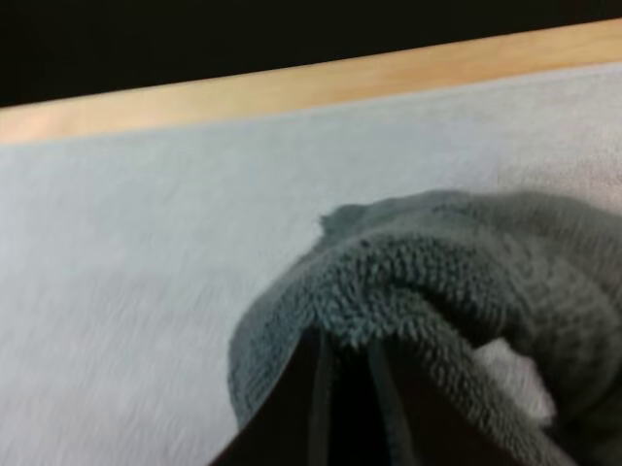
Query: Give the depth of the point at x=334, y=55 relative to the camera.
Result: About 45.7 centimetres
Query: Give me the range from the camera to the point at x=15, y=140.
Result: About 57.3 centimetres
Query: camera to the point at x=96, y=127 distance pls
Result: About 53.2 centimetres
